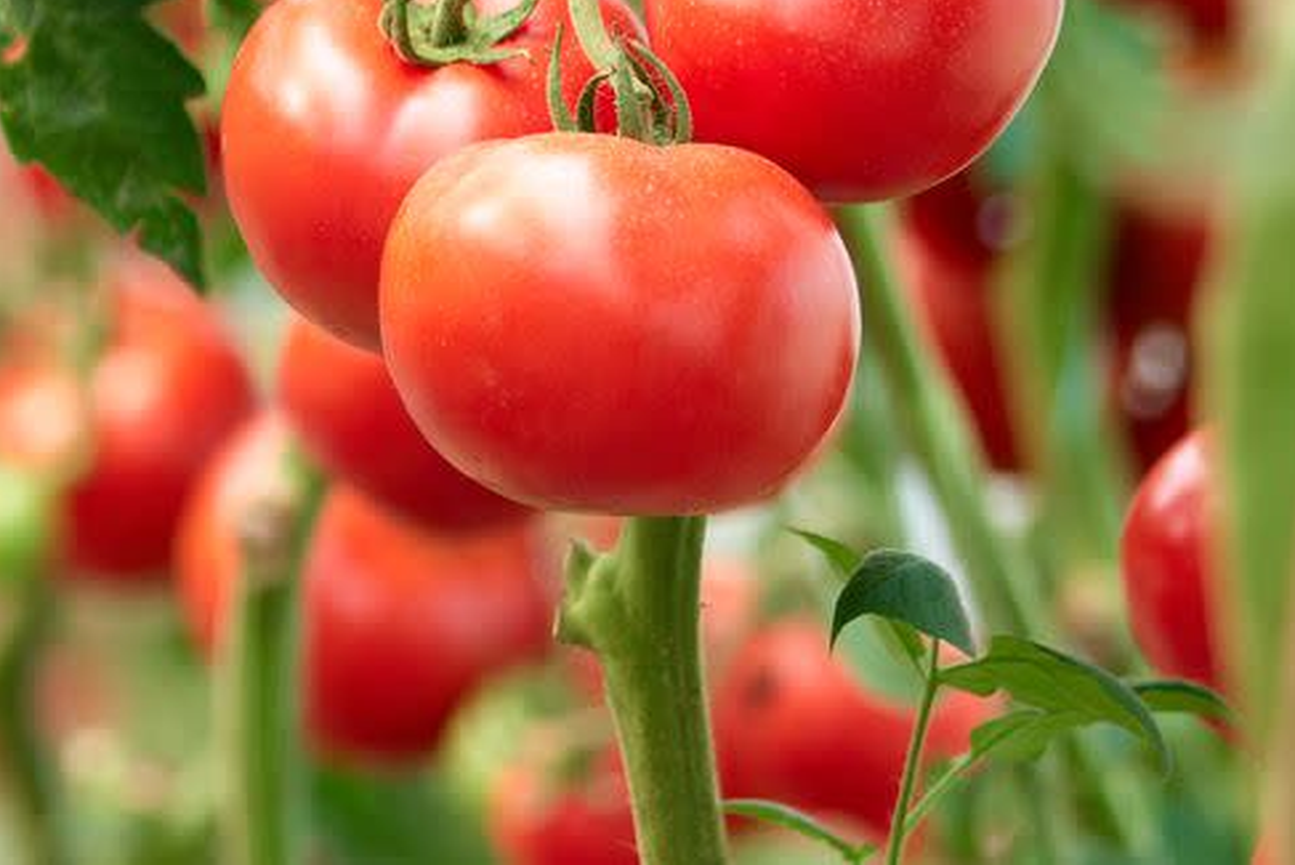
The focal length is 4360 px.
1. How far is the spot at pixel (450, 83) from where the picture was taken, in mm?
666 millimetres.
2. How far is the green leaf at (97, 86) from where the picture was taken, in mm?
750 millimetres.
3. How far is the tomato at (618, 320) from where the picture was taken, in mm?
626 millimetres.
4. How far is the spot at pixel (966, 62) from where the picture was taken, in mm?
643 millimetres.
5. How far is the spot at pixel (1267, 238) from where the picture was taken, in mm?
471 millimetres.
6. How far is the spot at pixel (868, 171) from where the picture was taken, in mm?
649 millimetres.
